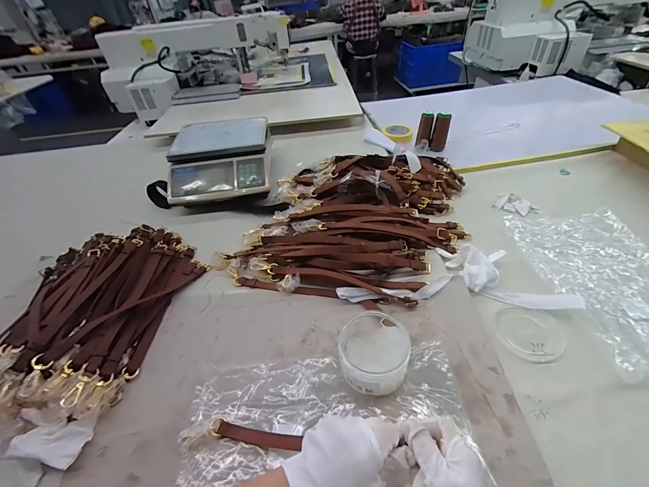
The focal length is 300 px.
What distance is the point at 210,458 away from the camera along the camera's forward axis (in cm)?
37.7

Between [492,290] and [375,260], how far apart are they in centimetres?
22.2

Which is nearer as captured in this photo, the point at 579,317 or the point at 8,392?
the point at 8,392

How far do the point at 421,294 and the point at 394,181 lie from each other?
0.984 feet

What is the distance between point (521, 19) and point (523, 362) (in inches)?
73.09

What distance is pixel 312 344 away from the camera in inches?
19.17

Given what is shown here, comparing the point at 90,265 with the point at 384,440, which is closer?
the point at 384,440

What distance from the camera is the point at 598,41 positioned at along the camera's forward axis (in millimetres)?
1661

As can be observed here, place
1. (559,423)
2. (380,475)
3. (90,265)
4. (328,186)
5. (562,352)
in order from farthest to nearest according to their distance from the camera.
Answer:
(328,186)
(90,265)
(562,352)
(559,423)
(380,475)

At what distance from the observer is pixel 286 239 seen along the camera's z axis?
65.1 cm

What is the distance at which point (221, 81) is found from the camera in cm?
166.4

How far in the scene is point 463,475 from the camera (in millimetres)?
257

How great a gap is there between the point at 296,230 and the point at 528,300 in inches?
17.91

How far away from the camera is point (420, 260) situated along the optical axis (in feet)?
1.90

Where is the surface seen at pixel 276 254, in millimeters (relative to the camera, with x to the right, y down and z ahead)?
(-99, 23, 615)

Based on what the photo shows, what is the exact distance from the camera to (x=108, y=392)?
0.43 m

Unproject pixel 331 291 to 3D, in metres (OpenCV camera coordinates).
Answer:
(0.012, 0.090, 0.552)

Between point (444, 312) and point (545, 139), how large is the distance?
82.2 cm

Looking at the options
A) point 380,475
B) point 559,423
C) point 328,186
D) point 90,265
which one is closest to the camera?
point 380,475

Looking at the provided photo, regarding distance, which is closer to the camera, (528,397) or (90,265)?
(528,397)

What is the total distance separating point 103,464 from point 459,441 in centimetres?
43.0

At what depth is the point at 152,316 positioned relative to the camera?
538 mm

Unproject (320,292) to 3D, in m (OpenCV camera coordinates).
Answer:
(-0.007, 0.092, 0.557)
